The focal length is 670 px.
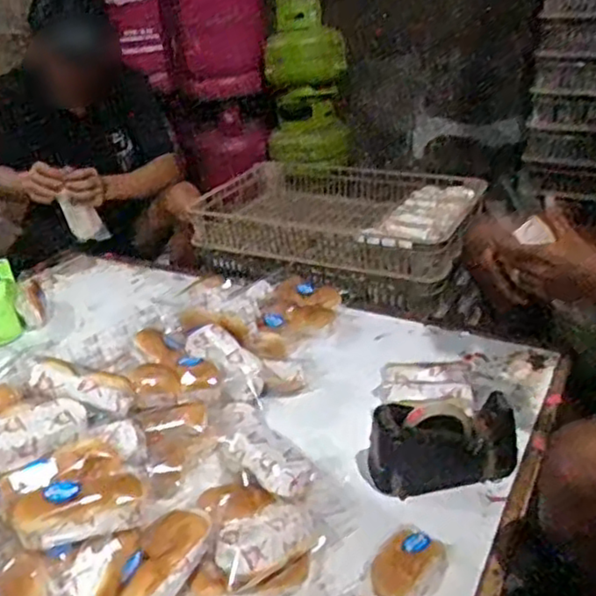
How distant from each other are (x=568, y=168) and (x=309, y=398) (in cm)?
112.1

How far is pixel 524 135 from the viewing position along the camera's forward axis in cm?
175.9

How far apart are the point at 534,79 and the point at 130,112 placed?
96.5 centimetres

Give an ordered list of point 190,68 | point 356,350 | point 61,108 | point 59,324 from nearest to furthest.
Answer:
point 356,350, point 59,324, point 61,108, point 190,68

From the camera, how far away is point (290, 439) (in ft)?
3.52

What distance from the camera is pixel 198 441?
98.4 centimetres

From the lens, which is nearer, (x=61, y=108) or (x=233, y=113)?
(x=61, y=108)

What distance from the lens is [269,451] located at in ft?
2.85

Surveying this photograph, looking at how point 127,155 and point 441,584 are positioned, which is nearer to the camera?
point 441,584

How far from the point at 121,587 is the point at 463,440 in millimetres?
463

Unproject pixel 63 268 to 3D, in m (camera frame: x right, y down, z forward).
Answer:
(-0.563, -0.072, 1.603)

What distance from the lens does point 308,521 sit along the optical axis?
827 mm

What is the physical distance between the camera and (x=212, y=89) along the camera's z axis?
6.929 ft

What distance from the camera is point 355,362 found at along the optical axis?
4.099ft

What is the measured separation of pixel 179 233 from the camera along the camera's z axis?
1.64m

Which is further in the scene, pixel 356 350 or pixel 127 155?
pixel 127 155

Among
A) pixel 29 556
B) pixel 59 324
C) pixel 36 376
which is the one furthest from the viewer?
pixel 59 324

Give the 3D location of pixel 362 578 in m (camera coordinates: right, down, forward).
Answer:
(0.077, 0.334, 0.819)

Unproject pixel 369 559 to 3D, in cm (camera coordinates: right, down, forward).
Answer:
(8.8, 32.2, 84.3)

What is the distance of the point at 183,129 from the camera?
2209mm

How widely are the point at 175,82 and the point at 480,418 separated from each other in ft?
5.21

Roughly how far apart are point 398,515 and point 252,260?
0.71 m

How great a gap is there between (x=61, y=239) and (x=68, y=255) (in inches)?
1.70
